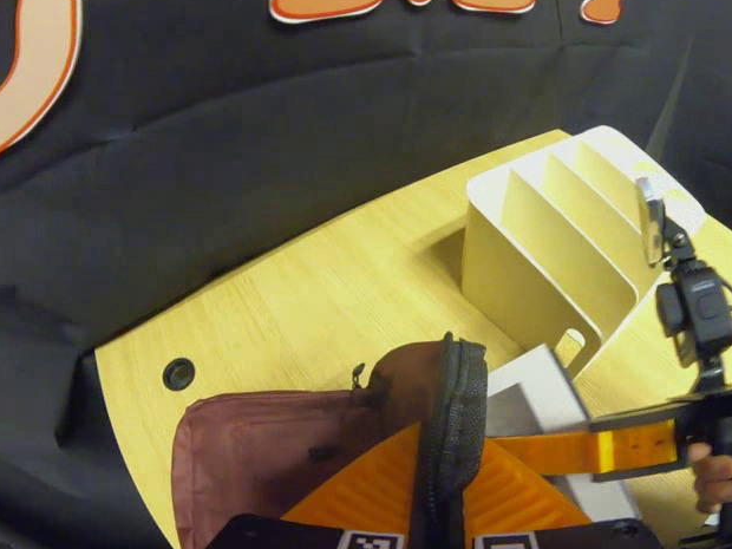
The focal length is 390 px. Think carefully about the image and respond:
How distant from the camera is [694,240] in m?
0.52

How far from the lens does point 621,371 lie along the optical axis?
1.350 feet

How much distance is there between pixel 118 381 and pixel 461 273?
565 millimetres

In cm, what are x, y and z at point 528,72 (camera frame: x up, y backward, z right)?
(40.9, -53.1, 26.6)

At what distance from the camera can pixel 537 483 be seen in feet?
0.28

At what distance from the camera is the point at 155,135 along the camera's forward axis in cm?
32.5

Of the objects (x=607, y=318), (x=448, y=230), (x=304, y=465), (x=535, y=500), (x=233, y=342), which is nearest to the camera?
(x=535, y=500)

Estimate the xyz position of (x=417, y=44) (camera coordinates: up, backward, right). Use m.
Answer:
(0.325, -0.387, 0.049)

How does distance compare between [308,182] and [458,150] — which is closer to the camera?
[308,182]

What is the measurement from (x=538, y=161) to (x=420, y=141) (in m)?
0.20

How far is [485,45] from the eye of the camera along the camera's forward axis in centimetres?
43.5

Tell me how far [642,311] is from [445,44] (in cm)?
53.4

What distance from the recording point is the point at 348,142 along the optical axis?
490mm

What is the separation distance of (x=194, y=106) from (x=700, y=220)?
2.193 ft

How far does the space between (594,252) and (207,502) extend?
508 mm

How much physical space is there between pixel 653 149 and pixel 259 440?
4.759 feet

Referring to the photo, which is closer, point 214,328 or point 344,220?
point 214,328

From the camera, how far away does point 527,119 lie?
0.66 meters

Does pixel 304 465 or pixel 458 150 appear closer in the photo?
pixel 304 465

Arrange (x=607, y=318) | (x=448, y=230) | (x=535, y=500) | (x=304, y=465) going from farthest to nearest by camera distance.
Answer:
(x=448, y=230)
(x=607, y=318)
(x=304, y=465)
(x=535, y=500)

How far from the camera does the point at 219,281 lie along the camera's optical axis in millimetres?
594

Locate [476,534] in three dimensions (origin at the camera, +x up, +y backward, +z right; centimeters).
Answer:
(-7.1, -6.7, 2.3)

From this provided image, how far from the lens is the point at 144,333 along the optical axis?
0.54 metres
